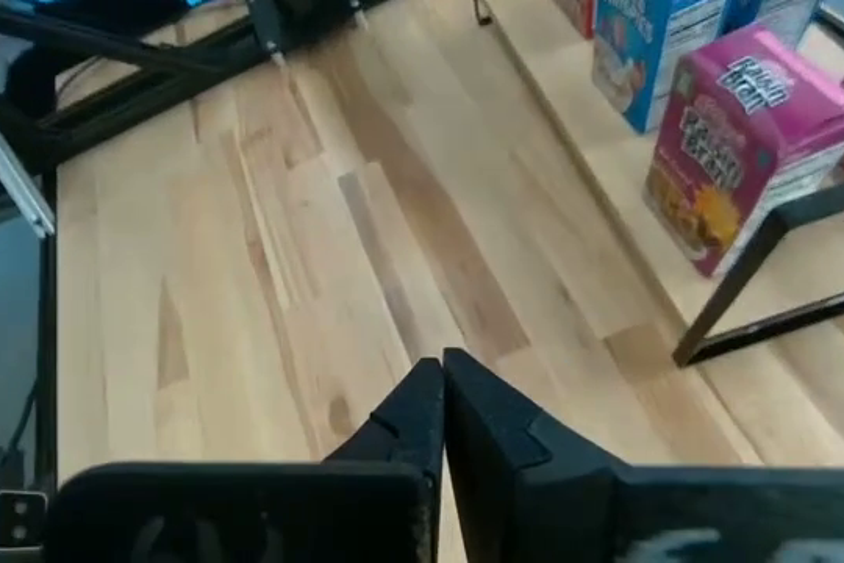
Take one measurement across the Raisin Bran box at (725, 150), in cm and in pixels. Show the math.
Physical span ≈ 12.3 cm
Edge pixels: (664, 222), (804, 60)
Span in the image = sqrt((804 - 664)^2 + (222 - 60)^2) = 214 px
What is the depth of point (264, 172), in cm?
52.9
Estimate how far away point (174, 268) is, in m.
0.503
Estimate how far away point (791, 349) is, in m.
0.336
